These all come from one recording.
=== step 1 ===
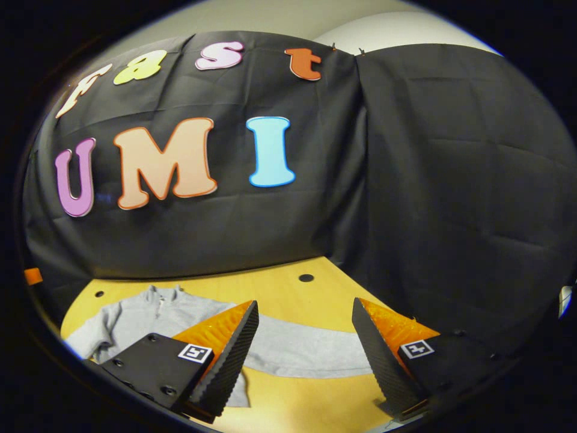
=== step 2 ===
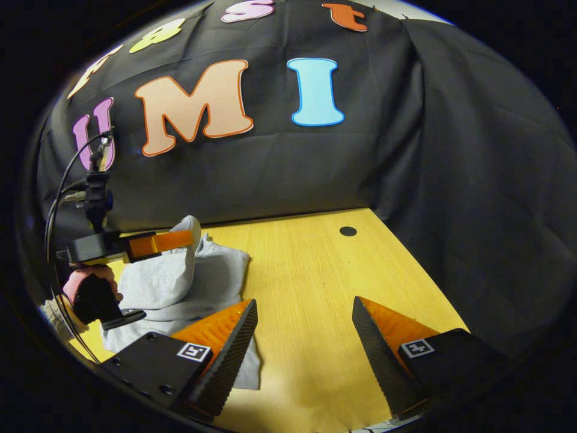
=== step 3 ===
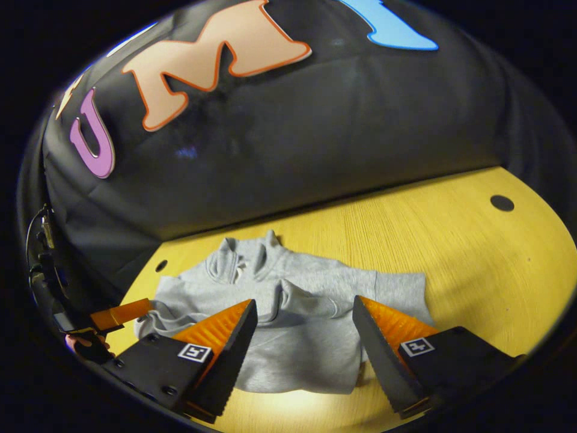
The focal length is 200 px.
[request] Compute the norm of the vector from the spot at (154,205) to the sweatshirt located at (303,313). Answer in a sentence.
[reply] As the crow flies, the spot at (154,205) to the sweatshirt located at (303,313) is 482 millimeters.
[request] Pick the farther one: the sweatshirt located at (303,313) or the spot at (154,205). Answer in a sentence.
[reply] Of the pair the sweatshirt located at (303,313) and the spot at (154,205), the one farther out is the spot at (154,205).
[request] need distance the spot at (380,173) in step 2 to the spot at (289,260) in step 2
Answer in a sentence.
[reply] The distance separating the spot at (380,173) in step 2 and the spot at (289,260) in step 2 is roughly 516 millimeters.
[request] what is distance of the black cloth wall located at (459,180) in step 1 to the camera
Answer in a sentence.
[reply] The camera is separated from the black cloth wall located at (459,180) in step 1 by 518 millimeters.
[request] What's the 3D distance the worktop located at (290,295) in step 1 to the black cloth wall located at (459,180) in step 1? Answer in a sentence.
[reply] Measured in 3D, the distance from the worktop located at (290,295) in step 1 to the black cloth wall located at (459,180) in step 1 is 789 millimeters.
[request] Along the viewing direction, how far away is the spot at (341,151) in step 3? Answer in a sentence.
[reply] The camera sees the spot at (341,151) in step 3 at a depth of 326 millimeters.
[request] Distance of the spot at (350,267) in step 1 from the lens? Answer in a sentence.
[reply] From the lens, the spot at (350,267) in step 1 is about 1027 millimeters away.
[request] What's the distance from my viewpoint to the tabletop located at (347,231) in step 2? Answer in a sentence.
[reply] The depth of the tabletop located at (347,231) in step 2 is 582 millimeters.
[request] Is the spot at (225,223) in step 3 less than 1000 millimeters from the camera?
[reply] yes
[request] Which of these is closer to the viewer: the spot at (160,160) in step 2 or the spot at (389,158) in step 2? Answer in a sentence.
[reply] The spot at (160,160) in step 2 and the spot at (389,158) in step 2 differ in depth, and the closer of them is the spot at (160,160) in step 2.
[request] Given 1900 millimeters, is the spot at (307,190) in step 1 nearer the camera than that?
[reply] yes
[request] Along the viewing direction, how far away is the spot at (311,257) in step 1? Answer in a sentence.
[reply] The spot at (311,257) in step 1 appears at a camera distance of 883 millimeters.
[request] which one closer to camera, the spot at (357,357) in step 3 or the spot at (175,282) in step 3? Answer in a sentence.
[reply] Of the spot at (175,282) in step 3 and the spot at (357,357) in step 3, the one nearer the lens is the spot at (357,357) in step 3.
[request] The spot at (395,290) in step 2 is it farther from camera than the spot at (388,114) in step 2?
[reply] no
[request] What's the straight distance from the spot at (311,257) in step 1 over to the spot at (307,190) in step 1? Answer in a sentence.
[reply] The spot at (307,190) in step 1 lies at a distance from the spot at (311,257) in step 1 of about 351 millimeters.
